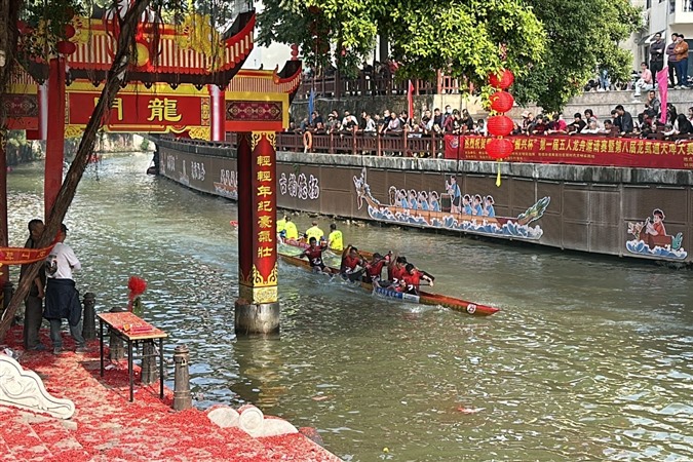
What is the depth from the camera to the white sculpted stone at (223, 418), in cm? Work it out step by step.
Edges: (206, 415), (239, 415)
Actual span across the view ≈ 35.8 cm
Span in pixels = 239 - 206 = 33 px
Focal length ≈ 1030 px
Depth = focal length · actual span / span in pixels = 1030 · 35.8 / 33 = 1117.4 cm
